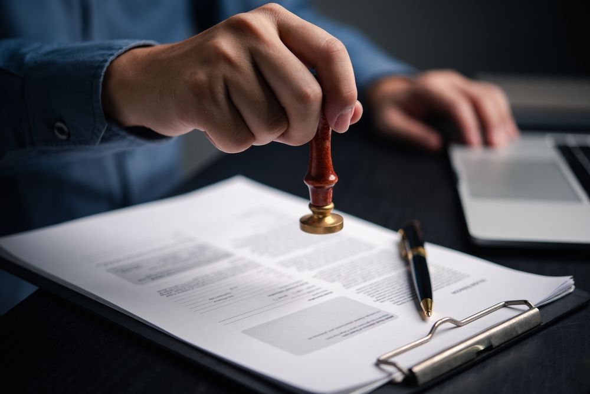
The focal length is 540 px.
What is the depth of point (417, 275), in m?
0.463
